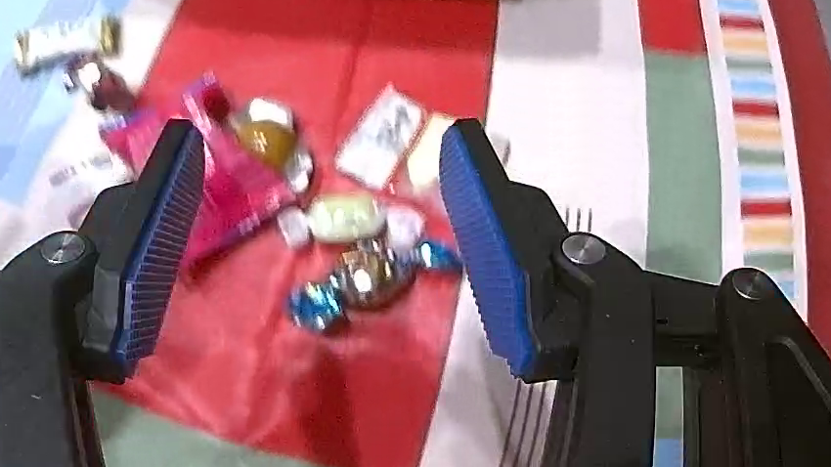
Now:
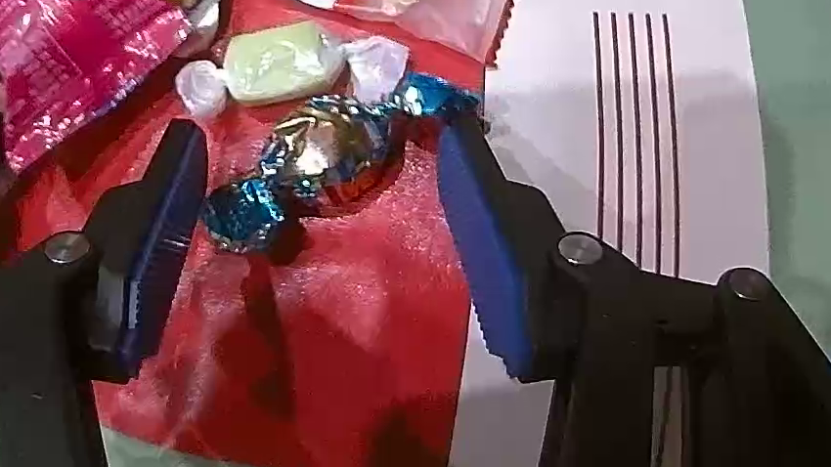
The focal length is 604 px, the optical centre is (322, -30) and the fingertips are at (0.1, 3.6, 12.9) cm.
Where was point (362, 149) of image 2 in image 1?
[391, 277]
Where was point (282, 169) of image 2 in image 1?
[341, 281]
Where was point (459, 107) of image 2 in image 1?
[453, 263]
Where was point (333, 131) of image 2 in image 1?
[375, 262]
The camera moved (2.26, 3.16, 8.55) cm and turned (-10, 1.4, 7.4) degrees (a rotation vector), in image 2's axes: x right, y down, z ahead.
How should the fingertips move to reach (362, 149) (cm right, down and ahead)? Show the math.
Same point in image 1: (391, 277)
Lens distortion: too large to triangulate
Estimated depth ≈ 11.9 cm
Right of the camera ≈ 0.8 cm
Down from the camera ≈ 3.7 cm
From the fingertips = (right, down, depth) - fingertips = (0.8, 3.7, 11.9) - (0.1, 3.6, 12.9) = (0.7, 0.1, -1.0) cm
Between the fingers? yes
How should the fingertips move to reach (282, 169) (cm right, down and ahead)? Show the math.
Same point in image 1: (341, 281)
Lens distortion: too large to triangulate
Estimated depth ≈ 11.8 cm
Right of the camera ≈ -0.8 cm
Down from the camera ≈ 4.1 cm
From the fingertips = (right, down, depth) - fingertips = (-0.8, 4.1, 11.8) - (0.1, 3.6, 12.9) = (-0.9, 0.5, -1.1) cm
Between the fingers? yes
